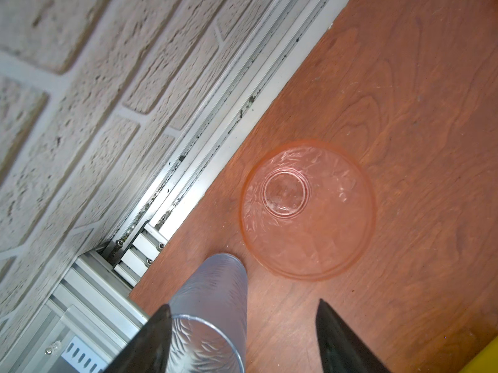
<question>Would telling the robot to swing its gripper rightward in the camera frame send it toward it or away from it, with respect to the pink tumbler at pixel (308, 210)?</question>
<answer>toward it</answer>
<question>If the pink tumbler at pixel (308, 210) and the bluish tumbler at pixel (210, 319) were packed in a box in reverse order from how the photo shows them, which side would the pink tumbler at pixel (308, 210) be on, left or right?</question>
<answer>left</answer>
